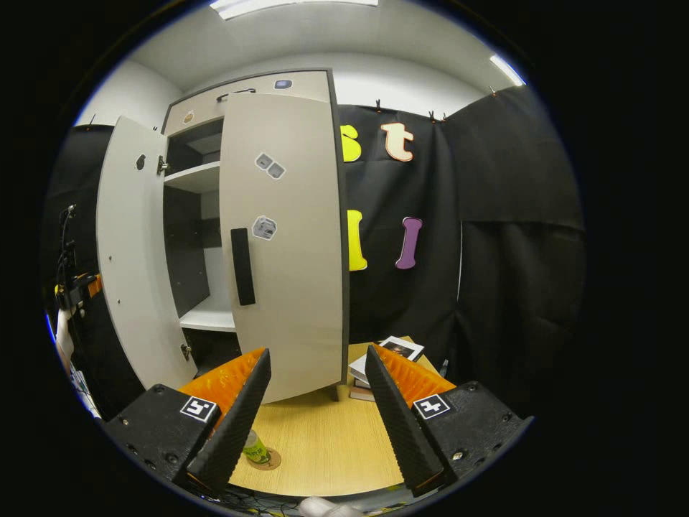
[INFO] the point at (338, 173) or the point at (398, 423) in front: point at (398, 423)
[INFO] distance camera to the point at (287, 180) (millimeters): 413
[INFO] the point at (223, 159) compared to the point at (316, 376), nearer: point at (223, 159)
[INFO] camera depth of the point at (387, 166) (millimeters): 1085
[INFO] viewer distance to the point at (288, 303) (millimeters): 449
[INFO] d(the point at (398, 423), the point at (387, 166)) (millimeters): 1235
